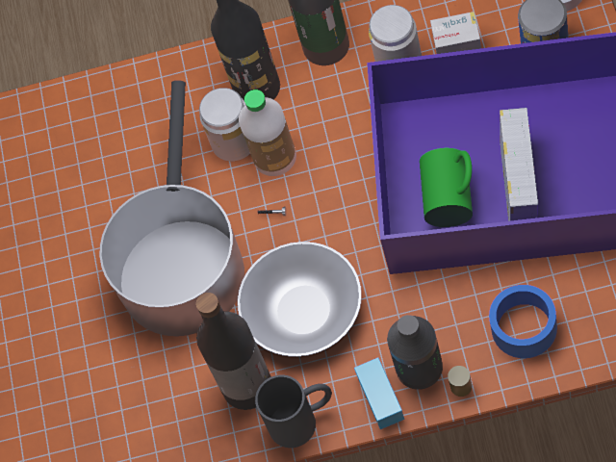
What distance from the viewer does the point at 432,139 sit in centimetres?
301.2

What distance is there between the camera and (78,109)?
313.8 centimetres

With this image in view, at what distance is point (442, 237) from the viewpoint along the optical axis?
2.821 metres

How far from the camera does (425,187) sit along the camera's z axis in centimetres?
291.0

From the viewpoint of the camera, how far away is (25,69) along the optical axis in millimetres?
4237

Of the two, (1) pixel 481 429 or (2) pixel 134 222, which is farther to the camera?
(1) pixel 481 429

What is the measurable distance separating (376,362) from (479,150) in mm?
391

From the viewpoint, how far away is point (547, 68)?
9.787ft

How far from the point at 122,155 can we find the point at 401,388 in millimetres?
606

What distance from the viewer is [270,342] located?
2.878 m

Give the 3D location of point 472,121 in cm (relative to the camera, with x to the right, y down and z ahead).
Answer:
(25.4, -16.9, 301.4)

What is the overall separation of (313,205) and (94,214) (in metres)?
0.345

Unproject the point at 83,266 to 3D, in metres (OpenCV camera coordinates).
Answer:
(-0.347, 0.054, 3.010)

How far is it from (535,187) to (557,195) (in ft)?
0.344

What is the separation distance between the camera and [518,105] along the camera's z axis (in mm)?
3015

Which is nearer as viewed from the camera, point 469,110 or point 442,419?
point 442,419
